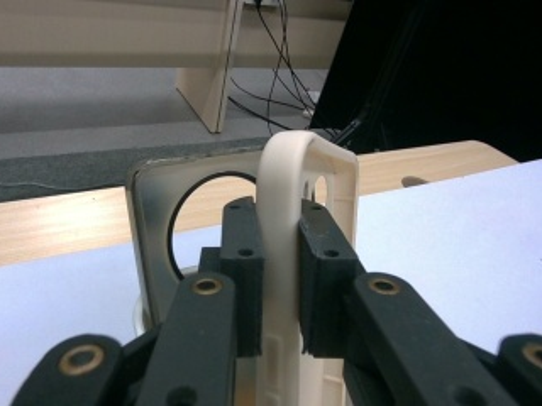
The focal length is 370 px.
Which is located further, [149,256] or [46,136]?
[46,136]

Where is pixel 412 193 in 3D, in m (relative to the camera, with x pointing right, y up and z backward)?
(0.160, 0.011, -0.433)

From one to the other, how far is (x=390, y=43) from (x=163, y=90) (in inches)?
49.85

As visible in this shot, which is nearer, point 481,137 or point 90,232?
point 90,232

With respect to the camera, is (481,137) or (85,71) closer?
(481,137)

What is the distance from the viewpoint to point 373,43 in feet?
4.456

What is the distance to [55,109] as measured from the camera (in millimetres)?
1662

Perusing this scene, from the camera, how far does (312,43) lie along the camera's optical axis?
167.2cm

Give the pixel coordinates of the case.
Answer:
(305,181)

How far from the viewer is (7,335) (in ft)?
0.672

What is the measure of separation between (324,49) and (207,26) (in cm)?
57.1

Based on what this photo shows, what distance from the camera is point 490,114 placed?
3.875ft

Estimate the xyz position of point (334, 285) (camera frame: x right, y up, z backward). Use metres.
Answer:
(0.013, -0.017, -0.079)

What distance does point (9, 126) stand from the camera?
1.483 meters

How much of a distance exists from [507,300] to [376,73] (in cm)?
125.3

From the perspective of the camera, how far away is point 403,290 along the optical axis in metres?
0.072

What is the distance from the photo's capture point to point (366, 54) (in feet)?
4.565

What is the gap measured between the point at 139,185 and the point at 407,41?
138.7 centimetres
